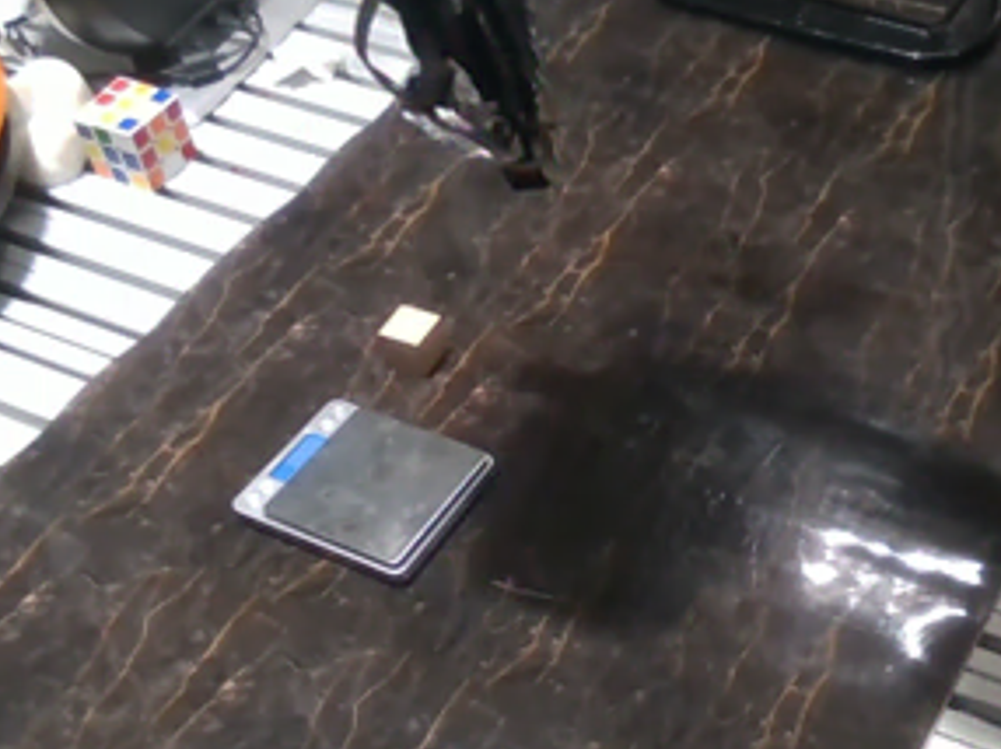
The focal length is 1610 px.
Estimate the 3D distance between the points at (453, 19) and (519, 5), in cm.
7.2
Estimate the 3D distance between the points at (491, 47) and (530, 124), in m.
0.062
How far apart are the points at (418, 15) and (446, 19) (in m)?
0.015
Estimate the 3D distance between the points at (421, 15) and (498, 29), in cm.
6.0
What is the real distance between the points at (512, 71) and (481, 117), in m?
0.049
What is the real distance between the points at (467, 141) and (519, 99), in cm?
4.5
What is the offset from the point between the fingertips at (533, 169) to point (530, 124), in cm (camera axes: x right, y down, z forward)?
0.0, -2.0, -1.7
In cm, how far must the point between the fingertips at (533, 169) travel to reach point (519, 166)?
2.7
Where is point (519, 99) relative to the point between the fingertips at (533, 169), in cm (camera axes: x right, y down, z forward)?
-0.4, -3.1, -2.7
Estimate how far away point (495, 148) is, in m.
0.823
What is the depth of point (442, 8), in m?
0.751
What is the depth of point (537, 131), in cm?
84.0
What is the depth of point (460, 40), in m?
0.765
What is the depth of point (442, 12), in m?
0.751
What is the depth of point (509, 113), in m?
0.806
